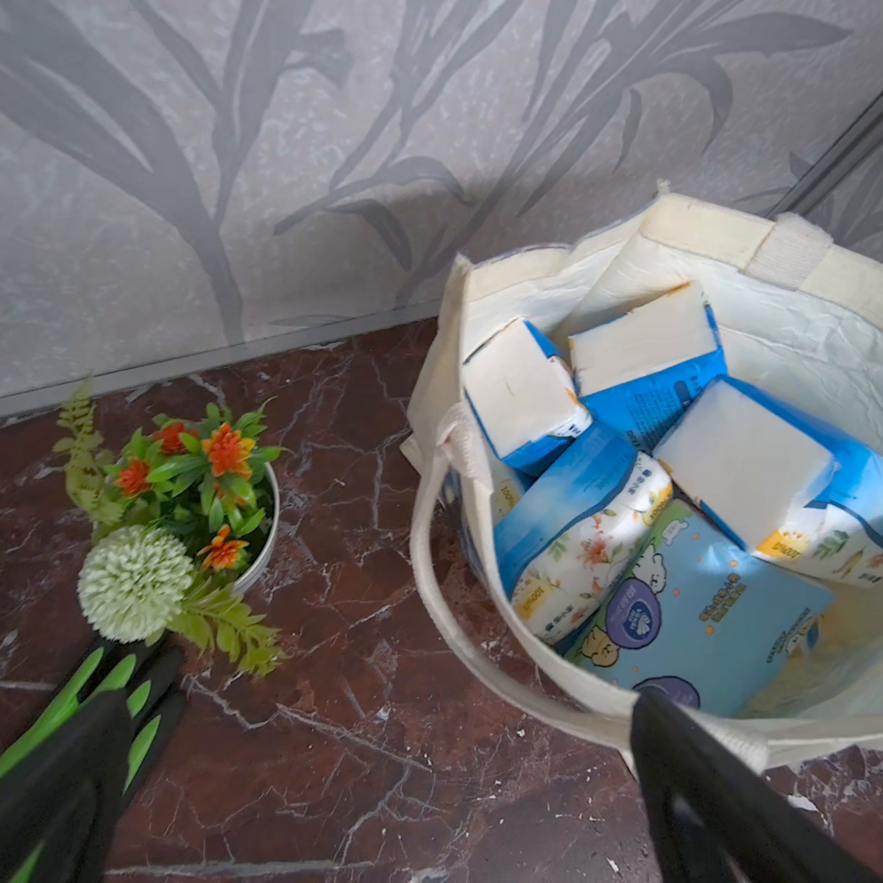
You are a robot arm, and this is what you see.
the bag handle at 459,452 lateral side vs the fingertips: right
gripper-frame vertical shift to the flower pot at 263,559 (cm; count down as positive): 15.4
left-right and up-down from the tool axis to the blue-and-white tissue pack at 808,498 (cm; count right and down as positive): 22.1, 5.5
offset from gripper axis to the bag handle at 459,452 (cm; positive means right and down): 3.5, 2.4
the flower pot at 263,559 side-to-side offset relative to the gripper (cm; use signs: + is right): -9.1
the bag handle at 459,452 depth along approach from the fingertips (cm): 14.6
